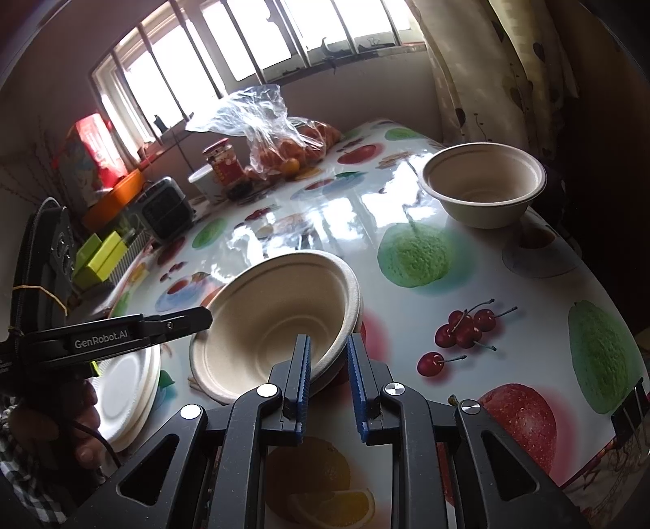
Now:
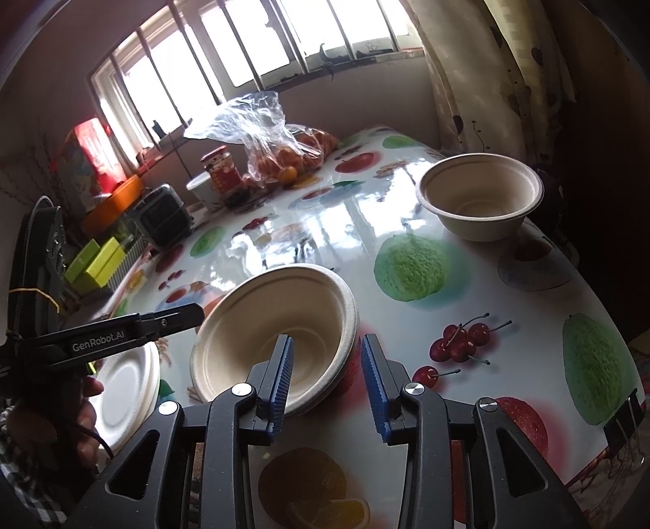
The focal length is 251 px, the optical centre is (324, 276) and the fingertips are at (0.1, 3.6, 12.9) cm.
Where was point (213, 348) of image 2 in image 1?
[213, 336]
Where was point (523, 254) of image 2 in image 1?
[527, 242]
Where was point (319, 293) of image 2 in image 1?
[323, 278]
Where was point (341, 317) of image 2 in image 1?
[343, 301]
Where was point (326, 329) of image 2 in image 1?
[329, 315]
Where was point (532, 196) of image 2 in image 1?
[535, 184]
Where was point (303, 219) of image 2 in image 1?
[305, 209]
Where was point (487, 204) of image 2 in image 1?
[489, 193]
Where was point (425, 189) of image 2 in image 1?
[428, 176]
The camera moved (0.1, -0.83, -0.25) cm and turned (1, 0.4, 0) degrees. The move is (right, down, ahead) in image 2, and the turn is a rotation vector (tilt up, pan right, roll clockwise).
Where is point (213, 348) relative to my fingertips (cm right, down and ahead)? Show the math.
In image 1: (213, 336)
Lens distortion: too large to triangulate
Depth by eye ≈ 18.8 cm
Right of the camera ≈ -9.3 cm
Down from the camera ≈ 6.0 cm
From the fingertips = (right, down, depth) - fingertips = (-9.3, 6.0, 18.8) - (0.1, 3.6, 12.9) = (-9.4, 2.4, 5.9) cm
Is that point where the fingertips would close? no
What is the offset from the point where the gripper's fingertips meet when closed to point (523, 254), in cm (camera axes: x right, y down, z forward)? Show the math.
In image 1: (527, 242)
Lens distortion: too large to triangulate
Depth by eye ≈ 17.7 cm
Right of the camera ≈ 18.5 cm
Down from the camera ≈ -2.0 cm
From the fingertips = (right, down, depth) - fingertips = (18.5, -2.0, 17.7) - (0.1, 3.6, 12.9) = (18.4, -5.6, 4.8) cm
Is that point where the fingertips would close? no
